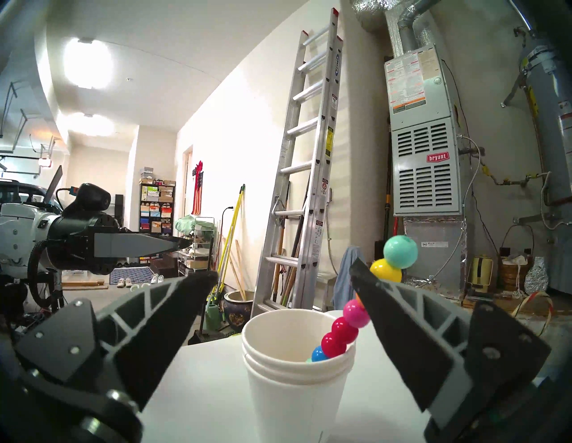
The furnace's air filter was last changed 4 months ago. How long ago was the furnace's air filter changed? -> It was last changed 4 months ago.
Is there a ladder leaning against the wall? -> Yes, there is.
Are the camera and the white table at (201, 402) separated by more than 0.1 metres? Yes or no? -> yes
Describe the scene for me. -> A gripper's two dark jaws are open around a white cup on a white table, with a string of colorful beads hanging over the cup's rim. Behind it is a garage with an aluminum ladder leaning on the wall and a Bryant furnace to the right. Another robot arm is visible on the left, with shelving further back.
Is the surface at (406, 294) in front of the surface at (379, 377), as seen from the camera? Yes or no? -> yes
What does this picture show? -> A wrist-camera view of a gripper around a white cup with colorful beads in a garage.
Tell which is farther away: the surface at (162, 405) or the surface at (207, 196). -> surface at (207, 196)
